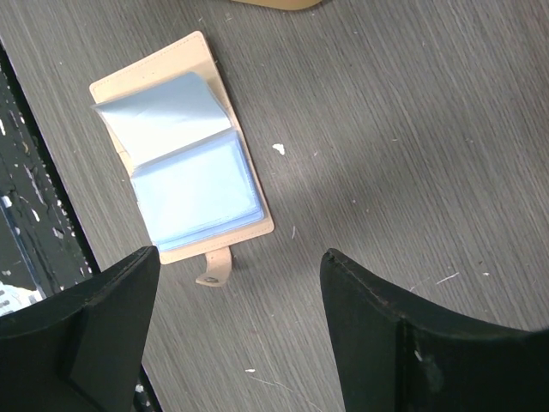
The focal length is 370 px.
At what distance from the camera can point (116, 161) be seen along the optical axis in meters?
0.307

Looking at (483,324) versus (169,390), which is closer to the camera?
(483,324)

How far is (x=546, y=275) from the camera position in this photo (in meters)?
0.263

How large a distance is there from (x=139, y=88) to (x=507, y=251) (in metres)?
0.285

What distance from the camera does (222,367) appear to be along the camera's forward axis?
31.2cm

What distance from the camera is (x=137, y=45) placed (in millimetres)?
292

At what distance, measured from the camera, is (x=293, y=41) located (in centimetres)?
27.2

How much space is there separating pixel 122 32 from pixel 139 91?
0.218ft

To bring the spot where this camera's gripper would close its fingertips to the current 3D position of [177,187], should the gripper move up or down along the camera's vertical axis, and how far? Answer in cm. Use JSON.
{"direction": "up", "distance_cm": 3.4}

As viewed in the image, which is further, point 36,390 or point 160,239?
point 160,239

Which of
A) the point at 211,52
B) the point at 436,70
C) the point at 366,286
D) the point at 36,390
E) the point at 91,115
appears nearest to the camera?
the point at 36,390

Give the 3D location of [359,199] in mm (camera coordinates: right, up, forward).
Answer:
(62, 5, 277)

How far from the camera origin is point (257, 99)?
0.281 metres

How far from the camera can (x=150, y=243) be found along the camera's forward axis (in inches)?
12.19

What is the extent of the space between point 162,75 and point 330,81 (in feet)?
0.411

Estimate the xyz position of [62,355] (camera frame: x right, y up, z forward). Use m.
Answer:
(-0.041, -0.029, 0.068)

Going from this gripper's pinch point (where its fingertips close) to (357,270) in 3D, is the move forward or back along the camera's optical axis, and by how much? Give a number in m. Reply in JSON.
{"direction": "back", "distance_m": 0.032}

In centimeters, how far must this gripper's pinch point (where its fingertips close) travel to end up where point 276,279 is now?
15.2

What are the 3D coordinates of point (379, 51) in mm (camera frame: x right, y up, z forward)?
(72, 107, 264)

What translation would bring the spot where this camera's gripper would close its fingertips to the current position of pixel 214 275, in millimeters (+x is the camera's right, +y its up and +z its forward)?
(-31, -33, 134)

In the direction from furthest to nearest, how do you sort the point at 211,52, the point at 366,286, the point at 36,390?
the point at 211,52 > the point at 366,286 > the point at 36,390

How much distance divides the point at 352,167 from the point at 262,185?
6.8 cm

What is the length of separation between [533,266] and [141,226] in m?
0.293

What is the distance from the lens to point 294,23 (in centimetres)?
27.1

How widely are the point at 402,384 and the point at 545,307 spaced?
9.81 inches

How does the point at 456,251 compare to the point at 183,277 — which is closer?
the point at 456,251

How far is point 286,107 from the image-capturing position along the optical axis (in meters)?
0.279
